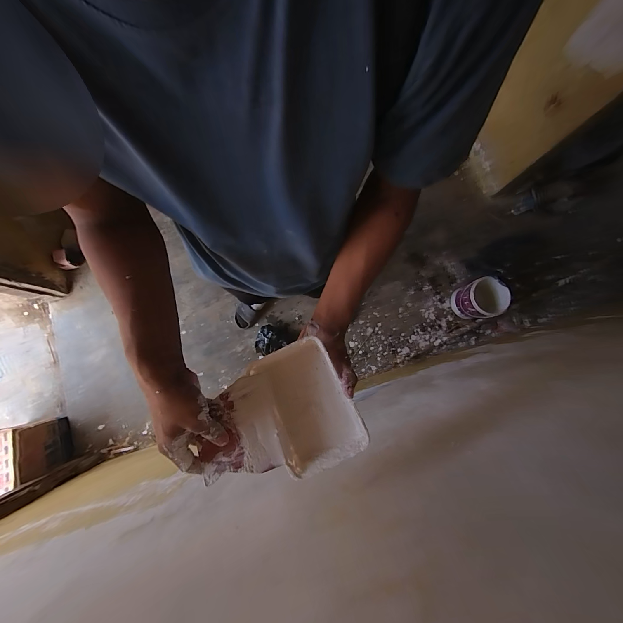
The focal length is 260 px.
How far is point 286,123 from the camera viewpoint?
0.191m

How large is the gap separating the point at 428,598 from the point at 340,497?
0.180m

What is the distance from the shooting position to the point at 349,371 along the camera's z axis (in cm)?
36.5

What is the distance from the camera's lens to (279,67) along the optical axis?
0.159 metres

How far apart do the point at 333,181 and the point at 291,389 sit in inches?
11.12

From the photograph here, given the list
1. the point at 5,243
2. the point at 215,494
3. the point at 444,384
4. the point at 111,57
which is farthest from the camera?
the point at 5,243

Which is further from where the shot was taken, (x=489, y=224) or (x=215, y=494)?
(x=489, y=224)

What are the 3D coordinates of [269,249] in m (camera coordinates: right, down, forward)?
(-0.061, -0.090, 0.379)

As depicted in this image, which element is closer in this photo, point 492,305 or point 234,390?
point 234,390

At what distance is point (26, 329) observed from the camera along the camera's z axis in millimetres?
1299

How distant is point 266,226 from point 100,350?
1364mm

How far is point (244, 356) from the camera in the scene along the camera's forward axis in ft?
4.223

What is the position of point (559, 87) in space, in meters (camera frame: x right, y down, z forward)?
(0.916, -0.829, 0.967)

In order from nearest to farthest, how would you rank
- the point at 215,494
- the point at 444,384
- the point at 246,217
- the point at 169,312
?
the point at 246,217 < the point at 169,312 < the point at 215,494 < the point at 444,384

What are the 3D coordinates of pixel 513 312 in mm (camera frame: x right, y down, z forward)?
(1026, 5, 1325)

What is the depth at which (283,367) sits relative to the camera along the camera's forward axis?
0.392 m

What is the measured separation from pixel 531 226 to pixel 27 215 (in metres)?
2.436

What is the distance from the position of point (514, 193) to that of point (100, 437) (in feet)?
7.652

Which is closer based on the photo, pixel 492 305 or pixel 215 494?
pixel 215 494

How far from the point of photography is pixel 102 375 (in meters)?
1.228

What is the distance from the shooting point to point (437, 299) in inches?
52.82

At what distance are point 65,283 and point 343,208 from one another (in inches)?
60.11

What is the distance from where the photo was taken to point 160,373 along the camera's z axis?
0.307 m
